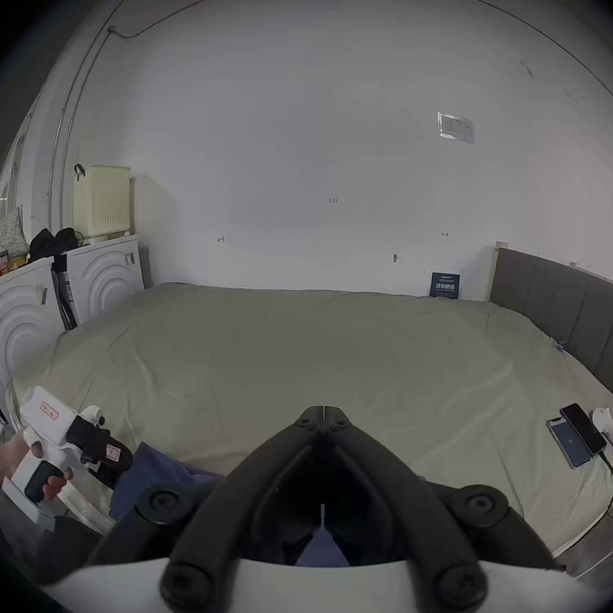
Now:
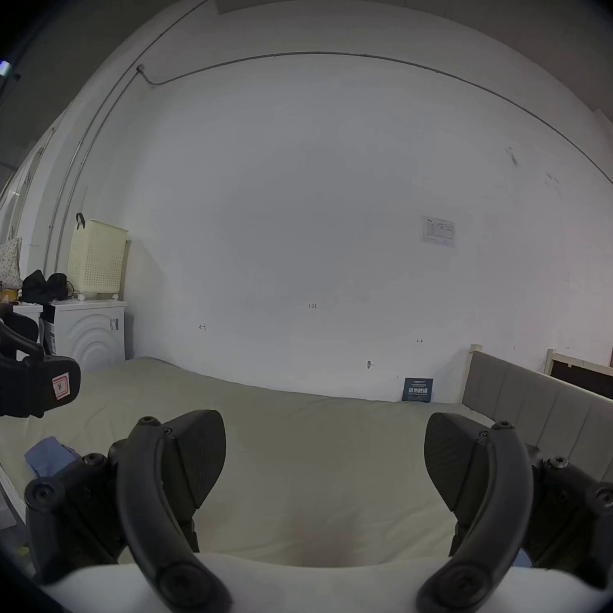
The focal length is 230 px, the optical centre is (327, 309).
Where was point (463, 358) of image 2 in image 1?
[489, 255]
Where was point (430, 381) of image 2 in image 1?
[457, 277]
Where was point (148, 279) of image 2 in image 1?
[158, 207]
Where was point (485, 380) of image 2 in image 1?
[513, 276]
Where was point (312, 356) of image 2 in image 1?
[336, 252]
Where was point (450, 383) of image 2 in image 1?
[477, 280]
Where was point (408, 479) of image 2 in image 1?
[449, 358]
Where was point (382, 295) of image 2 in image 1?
[403, 187]
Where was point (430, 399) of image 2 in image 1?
[458, 296]
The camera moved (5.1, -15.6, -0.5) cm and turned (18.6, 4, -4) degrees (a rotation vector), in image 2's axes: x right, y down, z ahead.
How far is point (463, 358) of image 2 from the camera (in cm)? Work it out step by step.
Same point in image 1: (489, 255)
Lens distortion: too large to triangulate
Estimated depth ≈ 118.3 cm
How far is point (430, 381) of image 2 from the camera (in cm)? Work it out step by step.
Same point in image 1: (457, 277)
Lens distortion: too large to triangulate
Estimated depth ≈ 119.4 cm
